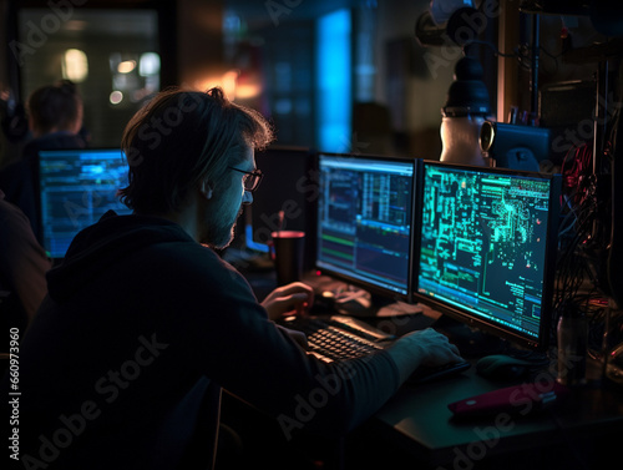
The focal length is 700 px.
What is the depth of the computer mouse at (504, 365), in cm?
142.9
